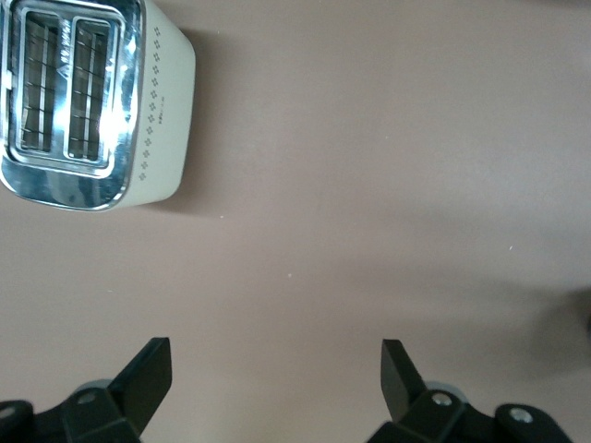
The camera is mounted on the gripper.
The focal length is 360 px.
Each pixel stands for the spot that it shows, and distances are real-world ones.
need distance pixel [176, 380] to pixel [377, 341]
339 mm
Please compute the straight-line distance between pixel [203, 129] and pixel [245, 138].
64 mm
Find the distance between pixel [307, 35] and the camera.
512 mm
